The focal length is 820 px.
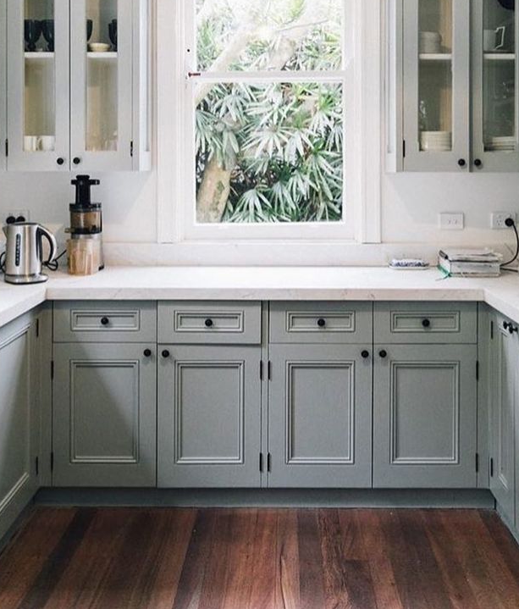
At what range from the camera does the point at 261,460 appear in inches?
125

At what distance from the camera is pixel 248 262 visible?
3.77 m

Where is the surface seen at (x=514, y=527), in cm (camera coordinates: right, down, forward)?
(89, 78, 285)

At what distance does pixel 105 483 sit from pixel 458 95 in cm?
213

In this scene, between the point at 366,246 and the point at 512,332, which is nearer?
the point at 512,332

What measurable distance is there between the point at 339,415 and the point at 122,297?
3.11 feet

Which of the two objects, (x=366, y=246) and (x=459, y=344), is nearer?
(x=459, y=344)

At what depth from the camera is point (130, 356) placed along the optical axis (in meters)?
3.13

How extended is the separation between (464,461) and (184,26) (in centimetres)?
228

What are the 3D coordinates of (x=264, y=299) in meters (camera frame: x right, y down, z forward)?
(0.02, -0.02, 3.07)

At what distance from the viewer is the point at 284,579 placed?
263 centimetres

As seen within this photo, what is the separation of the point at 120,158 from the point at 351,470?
159 centimetres

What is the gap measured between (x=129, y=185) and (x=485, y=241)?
1.66m

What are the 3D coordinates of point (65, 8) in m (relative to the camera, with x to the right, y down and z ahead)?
(-0.80, -1.22, 3.35)

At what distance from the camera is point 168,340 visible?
313 cm

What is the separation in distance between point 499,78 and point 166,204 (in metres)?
1.55

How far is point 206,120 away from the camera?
384 centimetres

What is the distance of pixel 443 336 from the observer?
312 centimetres

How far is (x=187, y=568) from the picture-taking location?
8.86ft

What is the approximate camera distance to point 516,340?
2734 mm
